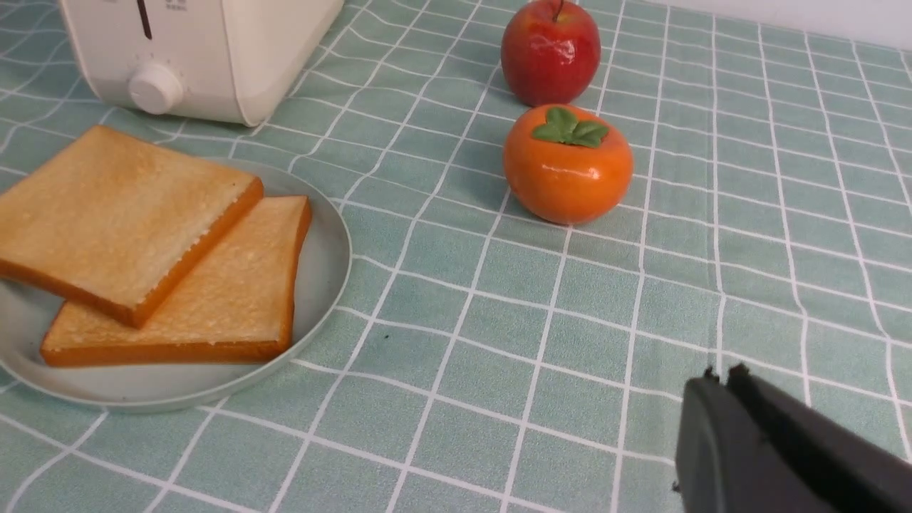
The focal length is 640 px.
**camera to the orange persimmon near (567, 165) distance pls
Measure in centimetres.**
About 39.6 centimetres.

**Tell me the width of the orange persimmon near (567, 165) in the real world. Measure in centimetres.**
8.4 centimetres, roughly.

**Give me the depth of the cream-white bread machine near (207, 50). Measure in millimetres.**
Somewhere near 418 millimetres.

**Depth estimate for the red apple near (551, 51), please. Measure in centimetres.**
49.1 centimetres from the camera.

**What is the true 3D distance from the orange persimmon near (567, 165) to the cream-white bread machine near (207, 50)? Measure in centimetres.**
approx 24.2 centimetres

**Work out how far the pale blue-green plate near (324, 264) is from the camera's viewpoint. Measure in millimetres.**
I'd estimate 386 millimetres.

